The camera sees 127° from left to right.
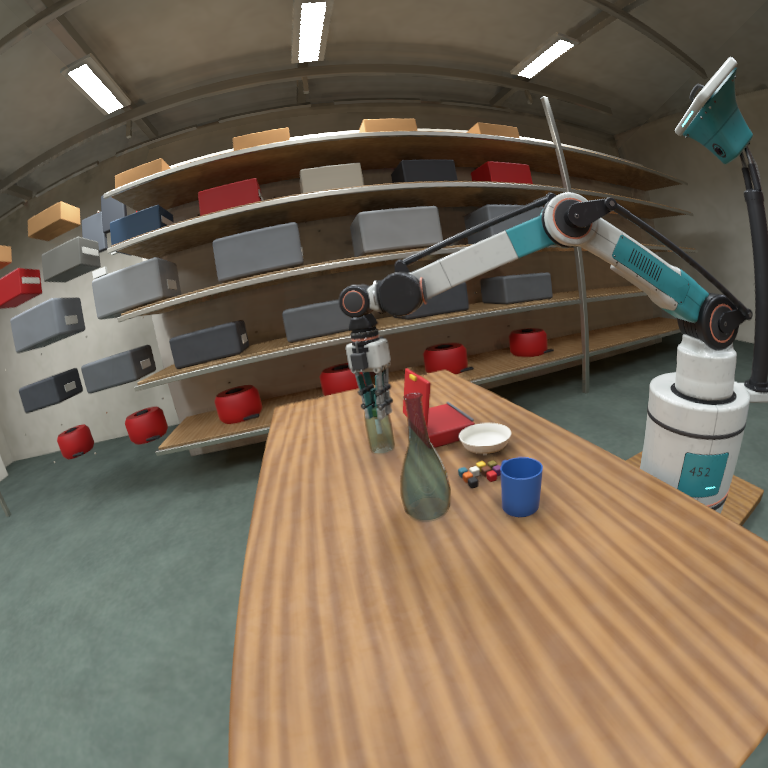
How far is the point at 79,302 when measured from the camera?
2325 mm

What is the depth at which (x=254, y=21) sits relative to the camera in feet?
6.058

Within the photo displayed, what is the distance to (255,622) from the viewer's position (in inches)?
18.41

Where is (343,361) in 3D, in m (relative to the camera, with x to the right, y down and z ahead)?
(-0.398, -0.221, 3.387)

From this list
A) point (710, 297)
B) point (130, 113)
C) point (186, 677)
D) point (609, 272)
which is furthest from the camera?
point (609, 272)

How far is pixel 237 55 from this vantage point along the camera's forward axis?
91.03 inches

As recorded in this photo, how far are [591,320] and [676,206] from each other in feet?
12.502

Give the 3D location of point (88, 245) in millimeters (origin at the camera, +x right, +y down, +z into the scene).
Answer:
(-2576, -1207, 2074)

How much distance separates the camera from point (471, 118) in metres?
4.382

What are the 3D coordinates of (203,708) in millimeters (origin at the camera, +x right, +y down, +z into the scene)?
(-680, 1222, 765)

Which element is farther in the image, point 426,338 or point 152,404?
point 152,404

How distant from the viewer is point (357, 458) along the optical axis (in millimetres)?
1038

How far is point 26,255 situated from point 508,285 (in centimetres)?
700.7

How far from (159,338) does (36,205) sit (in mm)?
4209

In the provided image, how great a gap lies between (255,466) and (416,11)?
483.8 centimetres

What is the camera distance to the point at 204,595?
1389 mm

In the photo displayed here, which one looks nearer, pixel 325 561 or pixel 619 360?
pixel 325 561

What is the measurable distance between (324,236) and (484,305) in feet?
5.454

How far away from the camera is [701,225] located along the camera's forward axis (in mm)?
3935

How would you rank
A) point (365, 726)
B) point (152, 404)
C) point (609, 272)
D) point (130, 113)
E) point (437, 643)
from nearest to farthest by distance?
point (365, 726) → point (437, 643) → point (130, 113) → point (609, 272) → point (152, 404)

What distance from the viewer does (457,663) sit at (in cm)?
36.1

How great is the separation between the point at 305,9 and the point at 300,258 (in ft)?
7.188

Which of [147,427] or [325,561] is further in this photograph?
[147,427]
